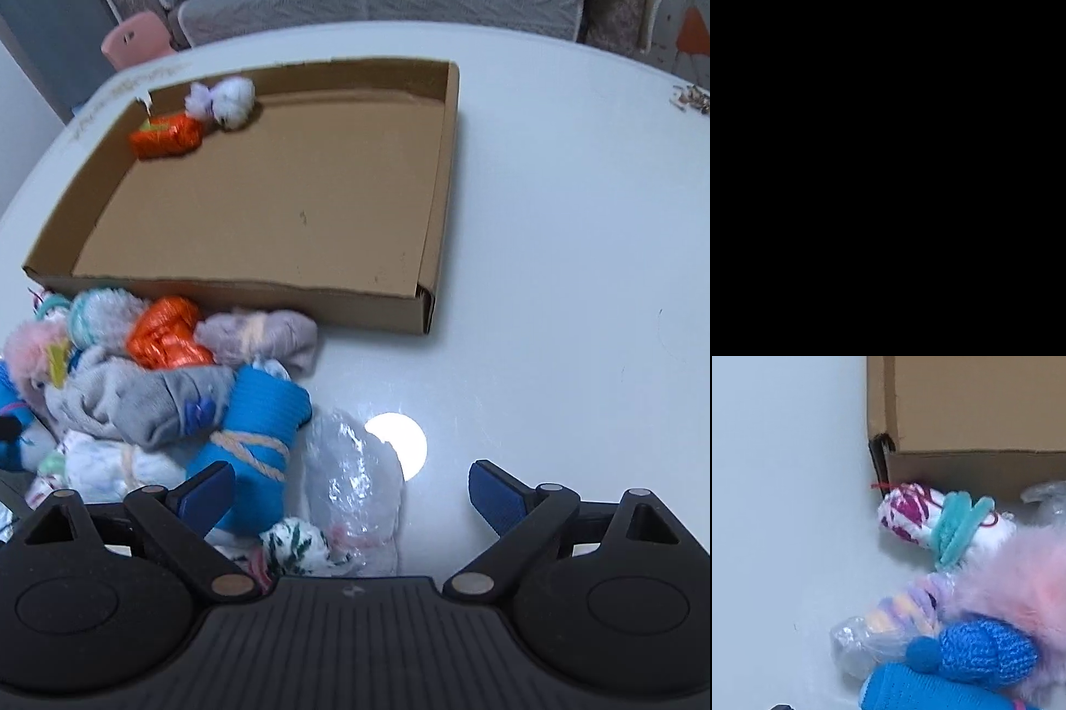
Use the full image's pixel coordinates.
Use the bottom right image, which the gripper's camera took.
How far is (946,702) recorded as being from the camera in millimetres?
140

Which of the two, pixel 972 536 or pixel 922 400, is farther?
pixel 922 400

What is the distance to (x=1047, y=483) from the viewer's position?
18.9cm

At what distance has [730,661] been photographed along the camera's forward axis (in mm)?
192

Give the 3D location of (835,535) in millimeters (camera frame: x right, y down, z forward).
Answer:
(-25, 1, 215)

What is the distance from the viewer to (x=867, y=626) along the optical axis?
0.514 ft

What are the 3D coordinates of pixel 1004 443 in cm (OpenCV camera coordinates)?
(5.9, -4.8, 23.1)

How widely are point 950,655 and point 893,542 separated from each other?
0.078 metres

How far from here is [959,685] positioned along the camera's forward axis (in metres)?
0.144

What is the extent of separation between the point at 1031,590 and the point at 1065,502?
58 mm

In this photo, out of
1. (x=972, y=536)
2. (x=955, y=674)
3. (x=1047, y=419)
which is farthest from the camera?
(x=1047, y=419)

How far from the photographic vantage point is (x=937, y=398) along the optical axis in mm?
248

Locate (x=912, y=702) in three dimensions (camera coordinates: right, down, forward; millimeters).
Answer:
(7, 56, 142)

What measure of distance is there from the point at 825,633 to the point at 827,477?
80 millimetres

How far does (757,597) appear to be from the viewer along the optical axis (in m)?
0.204

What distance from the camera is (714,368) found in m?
0.284

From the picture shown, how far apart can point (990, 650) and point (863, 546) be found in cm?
9.0

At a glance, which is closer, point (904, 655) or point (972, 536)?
point (904, 655)

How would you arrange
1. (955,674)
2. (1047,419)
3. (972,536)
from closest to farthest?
1. (955,674)
2. (972,536)
3. (1047,419)

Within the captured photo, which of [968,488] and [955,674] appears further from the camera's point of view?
[968,488]

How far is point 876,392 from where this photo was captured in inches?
7.67

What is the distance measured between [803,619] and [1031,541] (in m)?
0.104

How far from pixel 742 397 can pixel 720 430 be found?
27 millimetres
